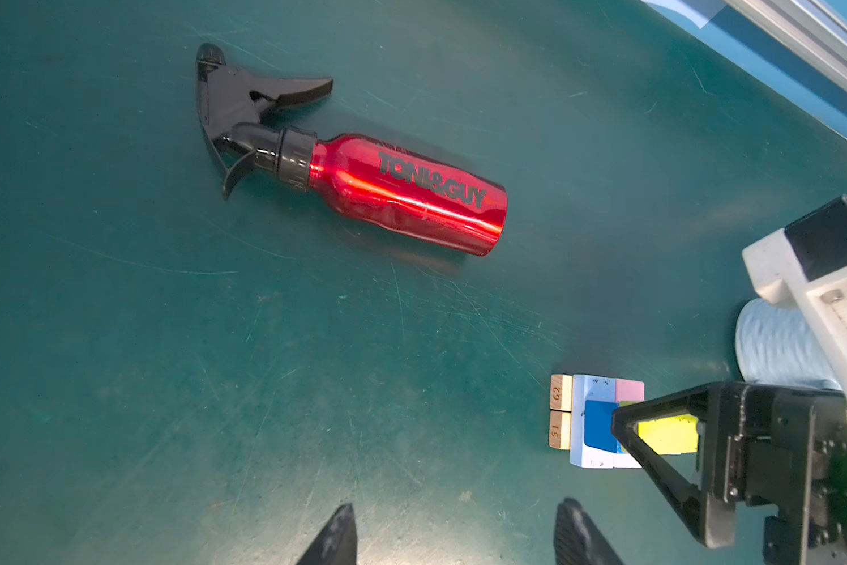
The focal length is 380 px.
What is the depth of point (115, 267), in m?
0.20
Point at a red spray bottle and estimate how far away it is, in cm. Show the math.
Pixel: (385, 186)
Endpoints: (199, 114), (506, 204)
Size in the image = sqrt((506 - 199)^2 + (204 - 114)^2) = 320 px
Physical size: about 17.4 cm
Depth = focal length * physical size / size in the image = 380 * 17.4 / 320 = 20.7 cm
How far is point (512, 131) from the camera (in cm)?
30.9
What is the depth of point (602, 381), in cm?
28.0
